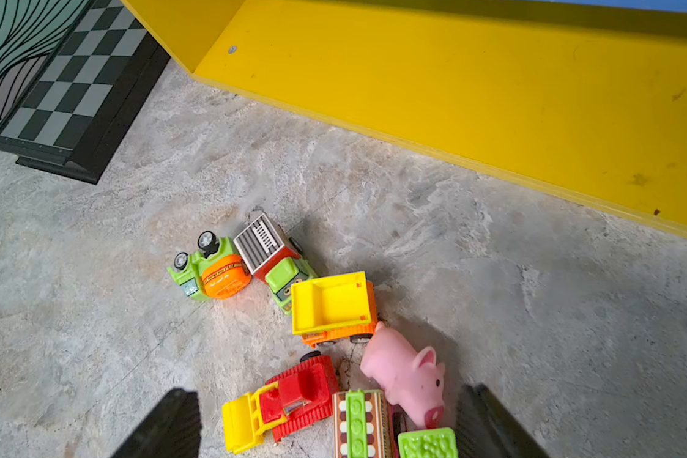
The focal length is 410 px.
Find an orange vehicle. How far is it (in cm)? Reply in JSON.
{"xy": [334, 310], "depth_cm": 22.3}
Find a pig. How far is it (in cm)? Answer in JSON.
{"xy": [408, 374], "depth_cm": 19.2}
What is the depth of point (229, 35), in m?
0.405
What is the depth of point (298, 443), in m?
0.223
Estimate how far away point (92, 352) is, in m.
0.306
